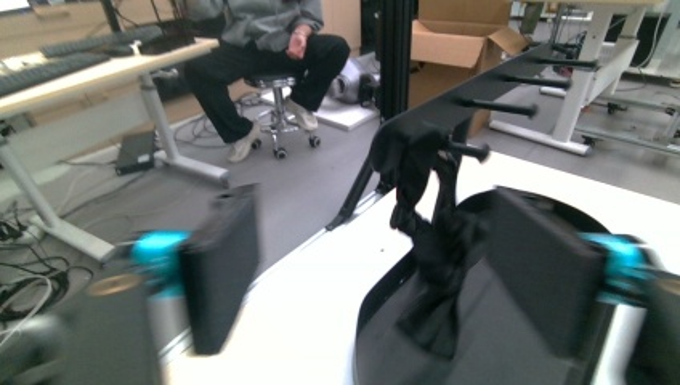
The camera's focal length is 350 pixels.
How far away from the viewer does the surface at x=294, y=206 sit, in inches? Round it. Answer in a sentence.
The distance between the lens and the surface at x=294, y=206 is 58 inches.
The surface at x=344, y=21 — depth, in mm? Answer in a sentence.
The distance between the lens and the surface at x=344, y=21 is 3019 millimeters.
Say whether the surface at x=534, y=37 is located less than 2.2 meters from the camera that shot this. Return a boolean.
False
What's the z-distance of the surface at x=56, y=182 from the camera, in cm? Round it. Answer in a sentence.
The surface at x=56, y=182 lies at roughly 175 centimeters from the camera.
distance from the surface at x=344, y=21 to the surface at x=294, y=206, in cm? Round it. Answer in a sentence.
Measured in 3D, the distance from the surface at x=344, y=21 to the surface at x=294, y=206 is 220 centimeters.
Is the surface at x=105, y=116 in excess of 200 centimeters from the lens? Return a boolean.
False
